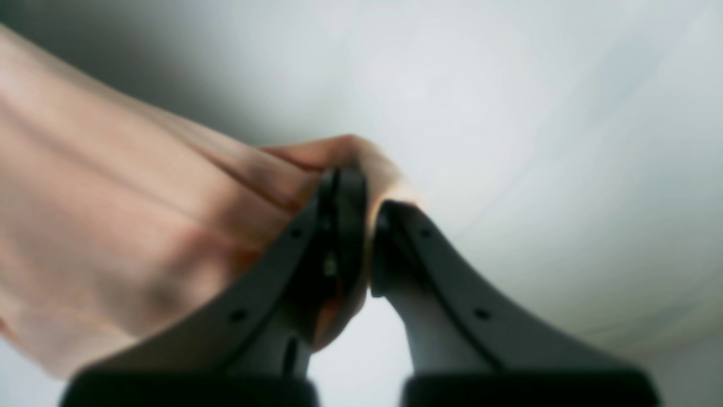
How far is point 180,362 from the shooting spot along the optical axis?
4.7cm

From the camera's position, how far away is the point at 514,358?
48 mm

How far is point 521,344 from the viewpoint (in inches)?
1.99

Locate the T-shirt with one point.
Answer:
(112,226)

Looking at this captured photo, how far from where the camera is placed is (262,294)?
65 millimetres
